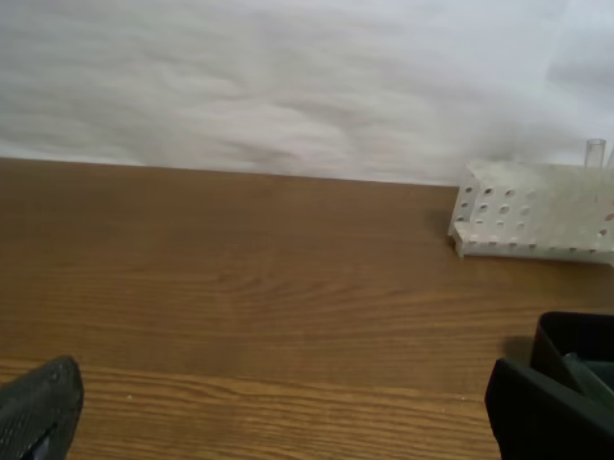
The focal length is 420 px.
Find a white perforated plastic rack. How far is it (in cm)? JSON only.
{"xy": [549, 211], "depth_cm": 43.6}
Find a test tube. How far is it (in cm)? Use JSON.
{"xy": [594, 153], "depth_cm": 58.1}
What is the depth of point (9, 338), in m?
0.335
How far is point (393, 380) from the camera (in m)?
0.313
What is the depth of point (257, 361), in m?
0.324
